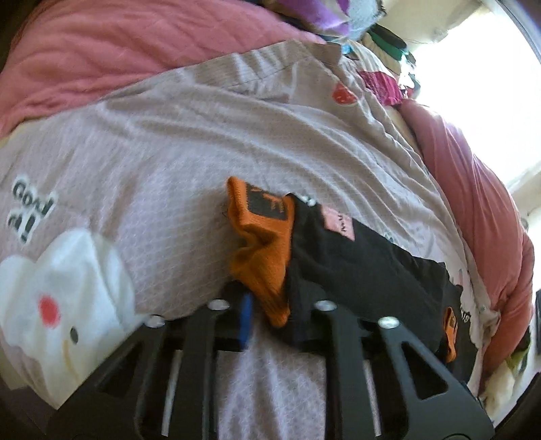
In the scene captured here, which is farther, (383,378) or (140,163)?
(140,163)

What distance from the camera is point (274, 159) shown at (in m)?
0.169

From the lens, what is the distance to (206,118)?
0.150 m

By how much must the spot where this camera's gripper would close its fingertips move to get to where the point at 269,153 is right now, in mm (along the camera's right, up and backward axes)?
(0, 87, -38)

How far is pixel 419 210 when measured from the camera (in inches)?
11.93

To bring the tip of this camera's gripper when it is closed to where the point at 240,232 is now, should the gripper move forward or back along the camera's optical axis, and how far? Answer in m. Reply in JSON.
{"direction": "back", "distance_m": 0.020}

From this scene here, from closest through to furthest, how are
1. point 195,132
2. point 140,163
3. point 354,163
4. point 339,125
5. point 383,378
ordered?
point 383,378 < point 140,163 < point 195,132 < point 354,163 < point 339,125

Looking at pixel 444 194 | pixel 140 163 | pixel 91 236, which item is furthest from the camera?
pixel 444 194

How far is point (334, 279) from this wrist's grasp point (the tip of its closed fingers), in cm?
4.9

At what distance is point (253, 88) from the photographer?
19.3 centimetres

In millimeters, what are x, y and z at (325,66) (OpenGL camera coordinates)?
(81, 216, -238)

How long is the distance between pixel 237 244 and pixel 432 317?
0.260 m

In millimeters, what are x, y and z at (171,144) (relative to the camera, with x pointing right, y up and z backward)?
(-68, 49, -127)

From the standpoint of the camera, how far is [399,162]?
334 mm

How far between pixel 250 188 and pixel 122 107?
0.122 metres

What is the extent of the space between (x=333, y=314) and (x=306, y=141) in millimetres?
169

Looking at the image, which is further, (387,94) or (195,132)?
(387,94)

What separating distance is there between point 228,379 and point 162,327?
5.0cm

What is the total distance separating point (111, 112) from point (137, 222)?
97 mm

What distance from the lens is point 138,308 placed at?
7.6 centimetres

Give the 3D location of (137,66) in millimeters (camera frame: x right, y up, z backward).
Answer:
(-120, 135, -122)

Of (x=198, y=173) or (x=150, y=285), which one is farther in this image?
(x=198, y=173)

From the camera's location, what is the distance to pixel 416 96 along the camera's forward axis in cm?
171.8

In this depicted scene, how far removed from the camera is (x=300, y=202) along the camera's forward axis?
147 mm

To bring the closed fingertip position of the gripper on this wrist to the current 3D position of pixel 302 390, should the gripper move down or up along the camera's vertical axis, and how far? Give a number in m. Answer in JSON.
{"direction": "down", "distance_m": 0.072}

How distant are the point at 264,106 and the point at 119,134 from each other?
13.1 centimetres

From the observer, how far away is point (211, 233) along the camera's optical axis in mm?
114
